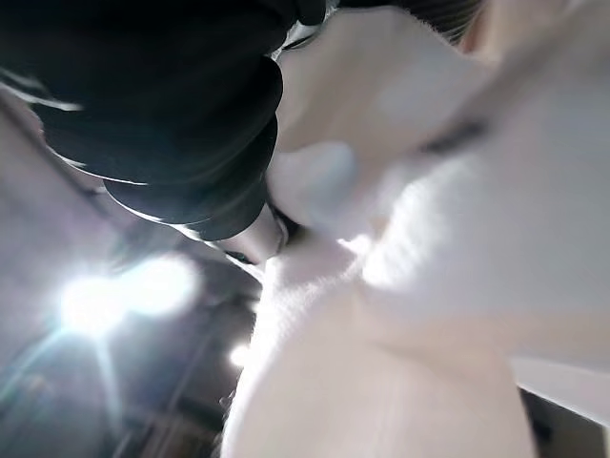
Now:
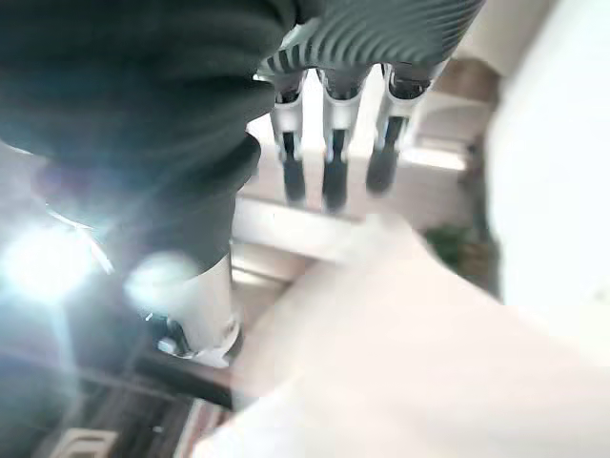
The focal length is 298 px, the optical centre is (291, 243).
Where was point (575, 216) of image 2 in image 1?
out of view
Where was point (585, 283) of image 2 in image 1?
out of view
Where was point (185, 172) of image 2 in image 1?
moved
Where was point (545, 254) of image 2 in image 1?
out of view
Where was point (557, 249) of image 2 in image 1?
out of view
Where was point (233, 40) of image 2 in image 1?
on the gripper
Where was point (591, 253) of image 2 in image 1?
out of view
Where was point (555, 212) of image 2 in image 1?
out of view
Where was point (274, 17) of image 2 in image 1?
on the gripper
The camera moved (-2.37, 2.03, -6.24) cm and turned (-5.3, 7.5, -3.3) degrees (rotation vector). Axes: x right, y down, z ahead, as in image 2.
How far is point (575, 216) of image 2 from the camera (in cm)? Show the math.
Match in image 1: out of view, so can't triangulate
Depth by eye ≈ 73.7 cm
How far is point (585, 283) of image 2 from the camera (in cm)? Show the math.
Match in image 1: out of view, so can't triangulate
Depth by eye ≈ 64.9 cm
